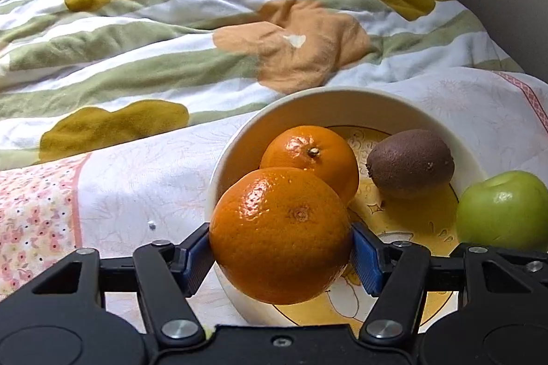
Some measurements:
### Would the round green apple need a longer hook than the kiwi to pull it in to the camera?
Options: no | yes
no

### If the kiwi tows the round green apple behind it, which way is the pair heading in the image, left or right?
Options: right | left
left

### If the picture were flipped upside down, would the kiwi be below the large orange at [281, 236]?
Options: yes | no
yes

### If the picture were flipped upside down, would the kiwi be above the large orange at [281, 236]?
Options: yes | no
no

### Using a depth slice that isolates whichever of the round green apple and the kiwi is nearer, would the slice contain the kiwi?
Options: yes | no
no

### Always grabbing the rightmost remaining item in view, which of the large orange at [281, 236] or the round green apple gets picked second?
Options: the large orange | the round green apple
the large orange

